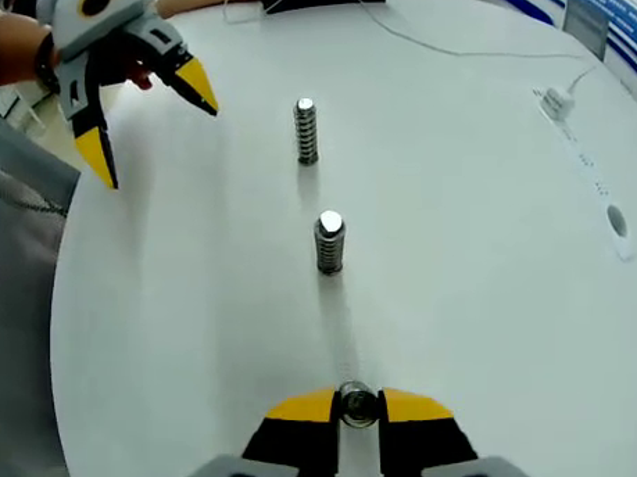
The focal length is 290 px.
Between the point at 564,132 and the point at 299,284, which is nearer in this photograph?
the point at 299,284

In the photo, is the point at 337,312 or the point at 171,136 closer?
the point at 337,312

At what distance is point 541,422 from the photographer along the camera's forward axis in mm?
130

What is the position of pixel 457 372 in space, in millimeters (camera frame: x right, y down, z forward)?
(85, 85, 155)

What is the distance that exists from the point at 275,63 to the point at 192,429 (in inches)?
14.45

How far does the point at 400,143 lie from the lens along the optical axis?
0.779 feet

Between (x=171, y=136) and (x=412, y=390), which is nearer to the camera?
(x=412, y=390)

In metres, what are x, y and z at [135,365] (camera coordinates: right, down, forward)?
(-0.133, 0.085, 0.163)

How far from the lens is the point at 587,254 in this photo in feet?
0.604

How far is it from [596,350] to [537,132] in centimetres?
24.7

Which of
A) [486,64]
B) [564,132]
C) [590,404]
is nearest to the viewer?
[590,404]

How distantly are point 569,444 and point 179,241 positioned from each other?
1.120ft

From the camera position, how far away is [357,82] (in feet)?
0.917

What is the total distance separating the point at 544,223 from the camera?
0.653ft

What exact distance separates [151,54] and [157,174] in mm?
109

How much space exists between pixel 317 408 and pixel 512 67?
1.636 feet

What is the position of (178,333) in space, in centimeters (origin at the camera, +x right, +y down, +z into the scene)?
(-9.6, 6.2, 17.3)

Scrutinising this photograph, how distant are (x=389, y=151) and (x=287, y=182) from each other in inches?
3.47

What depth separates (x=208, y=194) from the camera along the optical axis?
0.723ft

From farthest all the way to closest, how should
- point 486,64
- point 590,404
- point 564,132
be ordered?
point 486,64, point 564,132, point 590,404

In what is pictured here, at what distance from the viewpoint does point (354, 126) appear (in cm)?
24.7

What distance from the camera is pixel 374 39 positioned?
0.332m

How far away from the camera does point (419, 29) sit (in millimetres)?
357
